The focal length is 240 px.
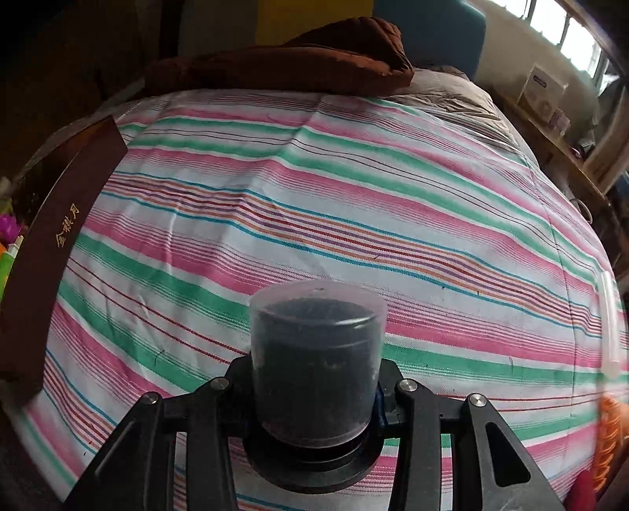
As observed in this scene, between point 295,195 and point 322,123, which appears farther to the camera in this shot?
point 322,123

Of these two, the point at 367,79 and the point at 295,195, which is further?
the point at 367,79

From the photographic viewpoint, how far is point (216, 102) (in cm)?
24.5

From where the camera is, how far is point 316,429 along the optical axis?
0.067m

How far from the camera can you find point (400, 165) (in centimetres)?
19.7

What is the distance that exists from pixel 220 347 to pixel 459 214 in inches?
8.11

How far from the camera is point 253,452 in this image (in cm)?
7.0

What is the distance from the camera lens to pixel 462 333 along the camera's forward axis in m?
0.130

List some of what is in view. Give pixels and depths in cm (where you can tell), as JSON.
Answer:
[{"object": "small clear-capped dark jar", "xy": [316, 353]}, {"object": "striped bedsheet", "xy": [354, 204], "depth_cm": 17.0}, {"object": "clear tube", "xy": [609, 322]}]

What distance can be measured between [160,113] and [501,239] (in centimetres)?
45.3

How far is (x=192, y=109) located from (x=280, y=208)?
0.231 m

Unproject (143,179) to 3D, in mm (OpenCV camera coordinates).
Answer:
(-158, -90, 172)

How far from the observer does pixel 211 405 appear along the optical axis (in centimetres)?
6.7

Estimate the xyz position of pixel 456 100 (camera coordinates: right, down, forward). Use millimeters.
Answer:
(276, -337, 311)

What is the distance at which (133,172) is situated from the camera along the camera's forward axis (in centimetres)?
17.7

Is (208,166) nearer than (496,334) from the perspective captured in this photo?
No

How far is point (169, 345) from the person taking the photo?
0.375 ft

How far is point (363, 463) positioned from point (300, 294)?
69 mm
